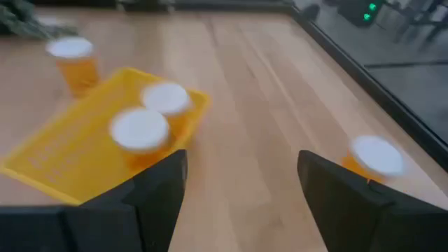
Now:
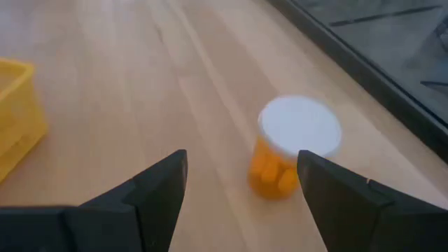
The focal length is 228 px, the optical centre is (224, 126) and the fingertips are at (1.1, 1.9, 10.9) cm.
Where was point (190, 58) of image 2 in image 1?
[277, 95]
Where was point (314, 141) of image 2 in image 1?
[385, 166]
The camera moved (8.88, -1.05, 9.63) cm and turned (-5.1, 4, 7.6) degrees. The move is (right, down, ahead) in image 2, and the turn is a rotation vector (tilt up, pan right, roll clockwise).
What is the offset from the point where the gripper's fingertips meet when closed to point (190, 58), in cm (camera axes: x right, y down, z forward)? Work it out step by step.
In image 1: (277, 95)
Lens distortion: small
Without the rotation = (277, 95) rotated by (5.1, -4, -7.6) degrees = (255, 69)
Disparity in x = 255 - 190 = 65 px
Pixels from centre = 255 - 224 = 31 px
Depth = (focal length * move right - pixels from centre * move ahead) / disparity = (228 * 8.88 - 31 * 9.63) / 65 = (2024.64 - 298.53) / 65 = 1726.11 / 65 = 26.6 cm
Right of the camera = (x - centre x) * depth / focal length = (190 - 224) * 26.6 / 228 = -4.0 cm
Down from the camera = (y - centre y) * depth / focal length = (58 - 126) * 26.6 / 228 = -7.9 cm
From the fingertips = (right, down, depth) - fingertips = (-4.0, -7.9, 26.6) - (1.1, 1.9, 10.9) = (-5.1, -9.8, 15.7) cm
Would closing now pinch that exact spot? no
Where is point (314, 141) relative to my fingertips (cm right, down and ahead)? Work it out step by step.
In image 1: (385, 166)
Lens distortion: small
Without the rotation = (385, 166) rotated by (5.1, -4, -7.6) degrees = (364, 125)
Disparity in x = 364 - 314 = 50 px
Pixels from centre = 364 - 224 = 140 px
Depth = (focal length * move right - pixels from centre * move ahead) / disparity = (228 * 8.88 - 140 * 9.63) / 50 = (2024.64 - 1348.2) / 50 = 676.44 / 50 = 13.5 cm
Right of the camera = (x - centre x) * depth / focal length = (314 - 224) * 13.5 / 228 = 5.3 cm
Down from the camera = (y - centre y) * depth / focal length = (141 - 126) * 13.5 / 228 = 0.9 cm
From the fingertips = (right, down, depth) - fingertips = (5.3, 0.9, 13.5) - (1.1, 1.9, 10.9) = (4.2, -1.0, 2.6) cm
Would closing now pinch that exact spot? no
